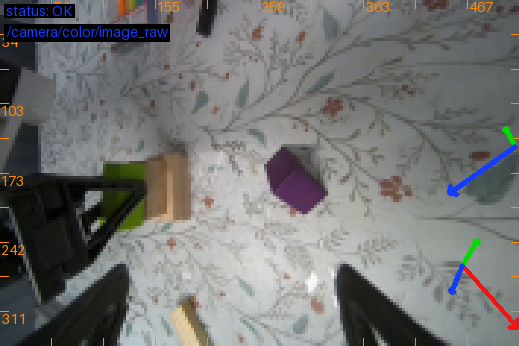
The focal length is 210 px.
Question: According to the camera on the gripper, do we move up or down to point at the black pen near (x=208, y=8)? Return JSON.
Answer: {"answer": "up"}

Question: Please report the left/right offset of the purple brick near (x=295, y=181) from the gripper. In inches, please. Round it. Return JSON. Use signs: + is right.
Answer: {"right_in": 2}

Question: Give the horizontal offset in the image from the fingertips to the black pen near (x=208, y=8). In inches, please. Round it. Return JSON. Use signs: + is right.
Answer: {"right_in": -1}

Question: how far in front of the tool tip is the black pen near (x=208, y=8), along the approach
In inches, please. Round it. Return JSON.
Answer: {"answer_in": 9}

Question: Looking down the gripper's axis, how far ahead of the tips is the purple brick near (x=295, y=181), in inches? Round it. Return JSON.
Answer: {"answer_in": 3}

